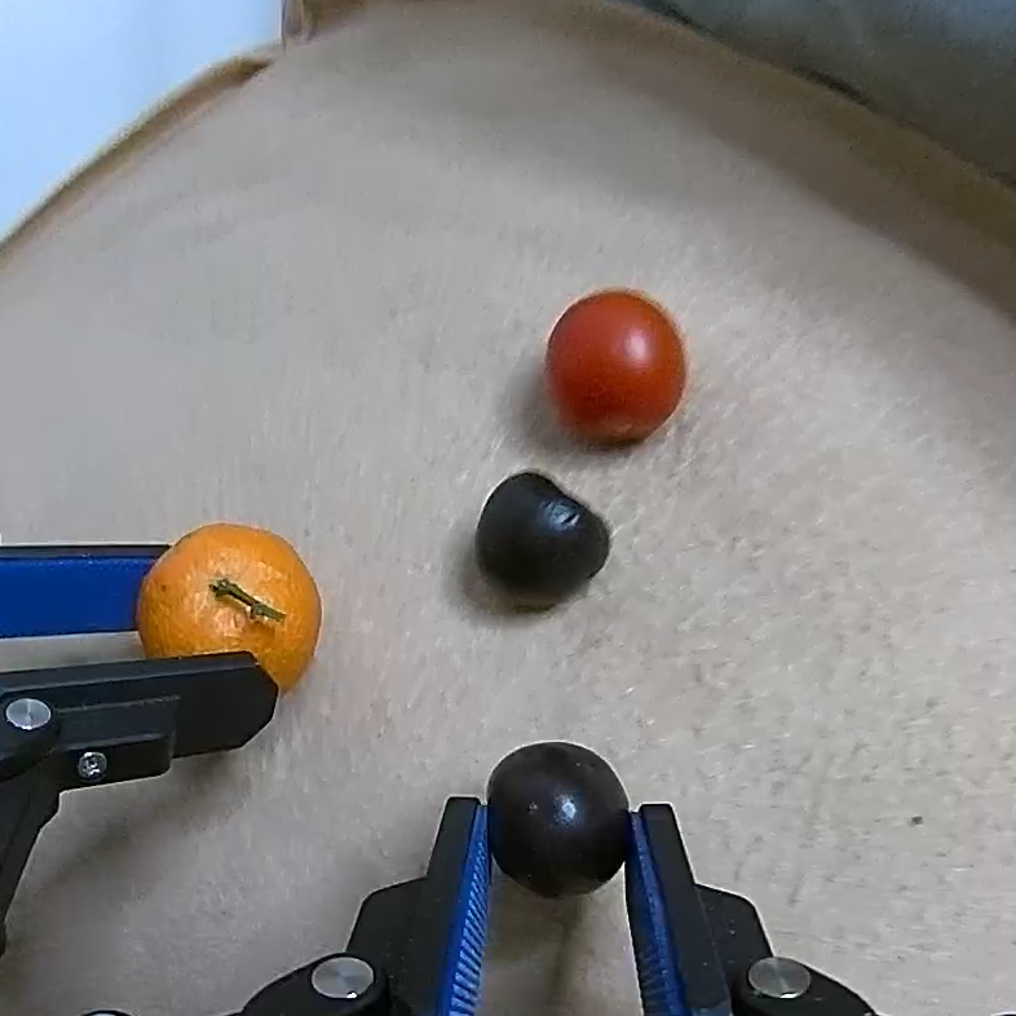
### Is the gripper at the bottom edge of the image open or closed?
The gripper is partly closed, with its jaws gripping a dark round object.

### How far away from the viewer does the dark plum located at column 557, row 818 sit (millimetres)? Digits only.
117

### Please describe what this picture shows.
The picture shows two gripper-like tools, one holding a dark round object at the bottom and another holding an orange citrus fruit at the left, above a pale surface on which a shiny red round object and a black rounded object rest.

